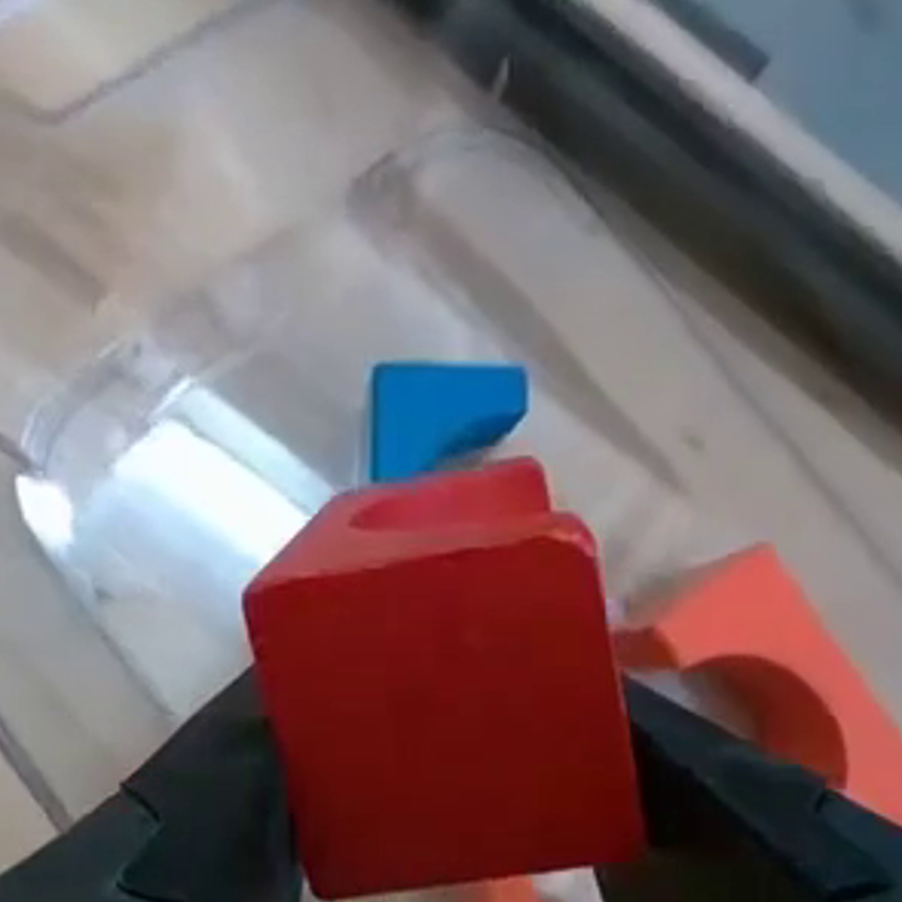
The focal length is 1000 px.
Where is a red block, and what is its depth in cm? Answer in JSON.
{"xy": [447, 701], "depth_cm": 8.3}
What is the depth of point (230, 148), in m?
0.23
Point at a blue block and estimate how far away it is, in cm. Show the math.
Position in the image: (447, 411)
Opposite edges: (368, 421), (518, 421)
Size in pixels = 518 - 368 = 150 px
Actual size ≈ 3.1 cm
Distance from the camera = focal length * actual size / size in pixels = 1000 * 3.1 / 150 = 20.7 cm
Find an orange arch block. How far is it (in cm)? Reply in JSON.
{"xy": [772, 692], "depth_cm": 19.6}
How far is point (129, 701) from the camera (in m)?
0.21
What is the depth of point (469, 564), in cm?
8.1
